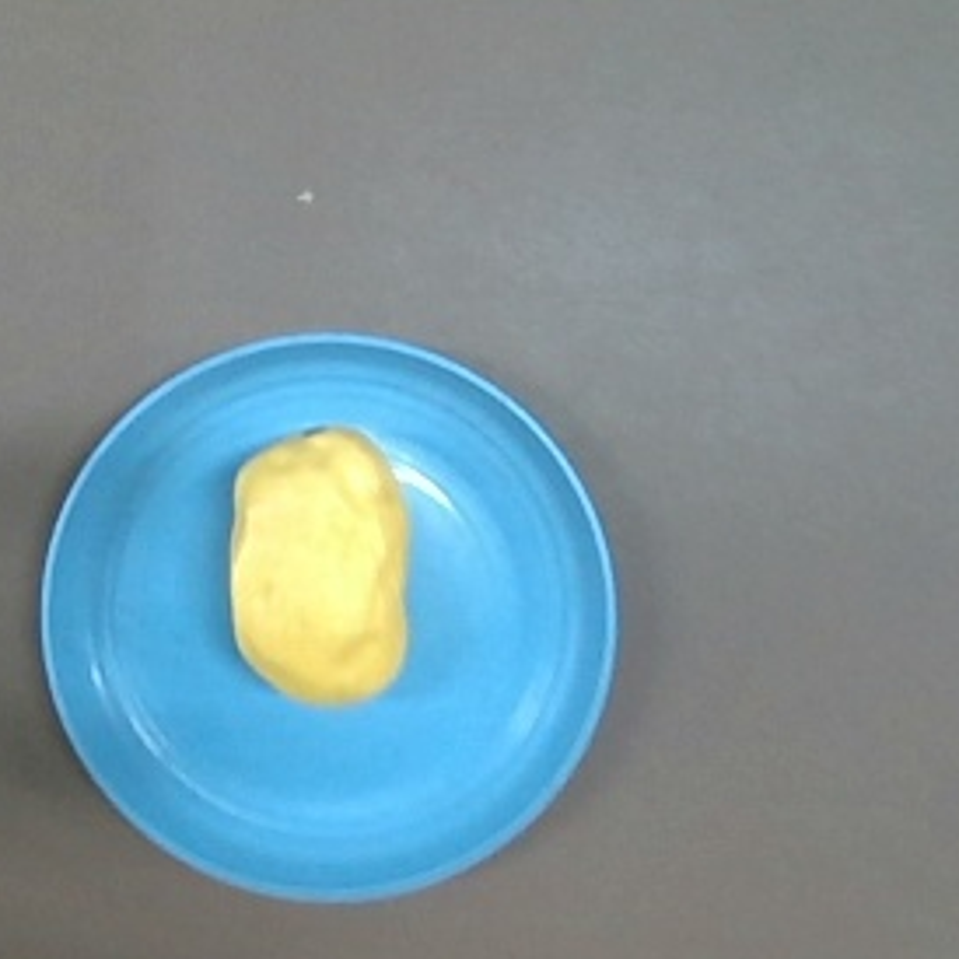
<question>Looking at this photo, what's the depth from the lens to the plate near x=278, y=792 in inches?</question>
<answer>19.4</answer>
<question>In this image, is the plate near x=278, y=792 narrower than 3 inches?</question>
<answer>No</answer>
